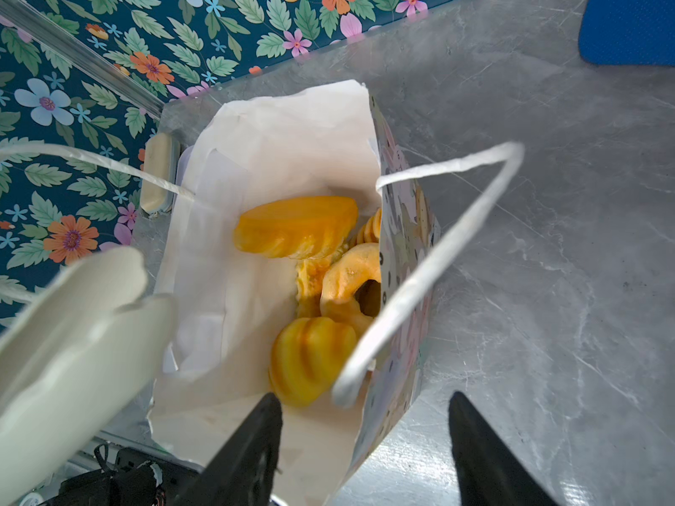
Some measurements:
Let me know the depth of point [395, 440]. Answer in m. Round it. The depth is 0.35 meters.
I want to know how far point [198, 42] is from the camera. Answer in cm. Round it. Close to 62 centimeters.
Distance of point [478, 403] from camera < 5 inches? no
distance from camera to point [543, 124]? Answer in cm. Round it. The camera is 35 centimeters from point [543, 124].
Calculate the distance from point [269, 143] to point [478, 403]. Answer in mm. Roughly 339 millimeters.
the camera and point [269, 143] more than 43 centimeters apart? no
